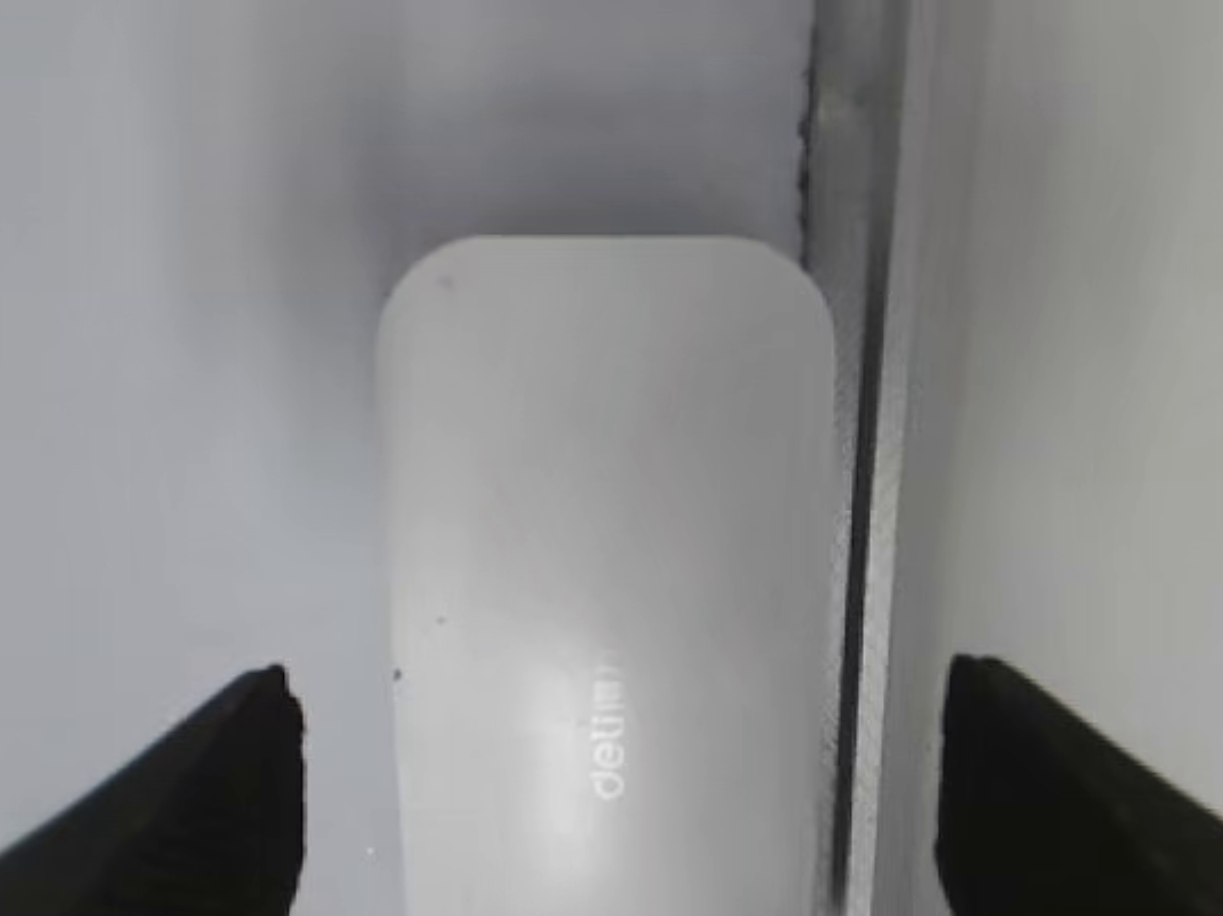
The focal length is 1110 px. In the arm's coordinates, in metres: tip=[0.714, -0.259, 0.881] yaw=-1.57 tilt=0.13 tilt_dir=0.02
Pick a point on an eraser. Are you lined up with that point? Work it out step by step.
Eraser: at (606, 639)
Going straight down, the gripper lands at: (613, 598)
Offset right in the image ≈ -0.001 m
Offset up in the image ≈ -0.006 m
Image right, in the arm's axes = (cos(yaw), sin(yaw)) = (cos(-1.57), sin(-1.57)) = (0.001, -1.000)
Image up, in the arm's axes = (-sin(yaw), cos(yaw)) = (1.000, 0.001)
Move = offset right × image right + offset up × image up = -0.001 × (0.001, -1.000) + (-0.006) × (1.000, 0.001) = (-0.006, 0.001) m
Target = tip + move = (0.714, -0.259) + (-0.006, 0.001) = (0.708, -0.258) m
Length of the move = √((-0.006)² + 0.001²) = 0.006 m
Lined up (within 0.02 m)? 0.006 < 0.02, so yes
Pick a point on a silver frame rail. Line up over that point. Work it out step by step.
Silver frame rail: at (864, 454)
Going straight down, the gripper lands at: (613, 598)
Offset right in the image ≈ 0.043 m
Offset up in the image ≈ 0.013 m
Image right, in the arm's axes = (cos(yaw), sin(yaw)) = (cos(-1.57), sin(-1.57)) = (0.001, -1.000)
Image up, in the arm's axes = (-sin(yaw), cos(yaw)) = (1.000, 0.001)
Move = offset right × image right + offset up × image up = 0.043 × (0.001, -1.000) + 0.013 × (1.000, 0.001) = (0.013, -0.043) m
Target = tip + move = (0.714, -0.259) + (0.013, -0.043) = (0.727, -0.302) m
Length of the move = √(0.013² + (-0.043)²) = 0.045 m
Lined up before moving (within 0.02 m)? 0.045 ≥ 0.02, so no
